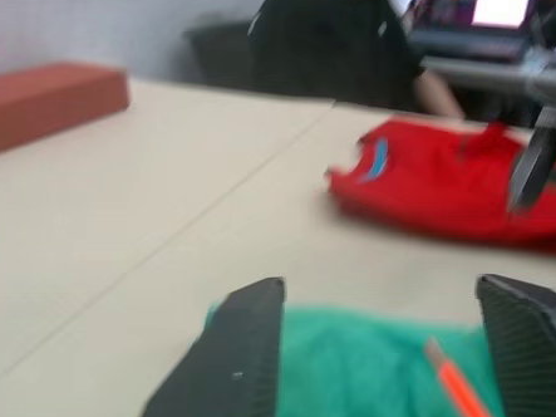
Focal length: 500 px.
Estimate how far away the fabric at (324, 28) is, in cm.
102.0
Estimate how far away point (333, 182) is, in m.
0.45
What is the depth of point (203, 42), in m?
0.90
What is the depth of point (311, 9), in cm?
94.4
